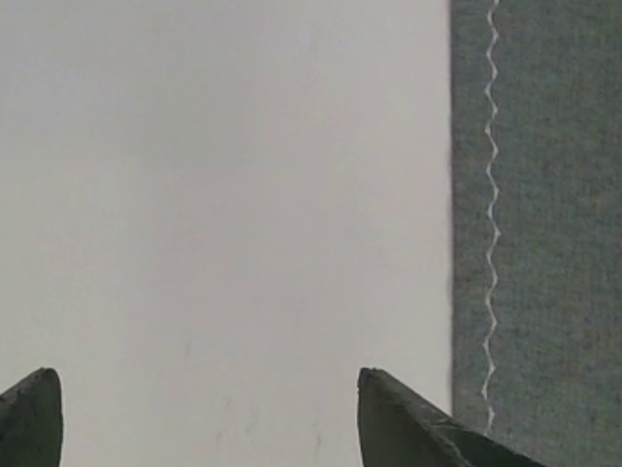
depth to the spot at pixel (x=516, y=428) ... 356 mm
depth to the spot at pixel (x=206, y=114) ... 369 mm
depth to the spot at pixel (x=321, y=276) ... 359 mm
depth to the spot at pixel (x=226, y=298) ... 349 mm
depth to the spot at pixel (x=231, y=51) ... 379 mm
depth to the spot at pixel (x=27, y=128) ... 353 mm
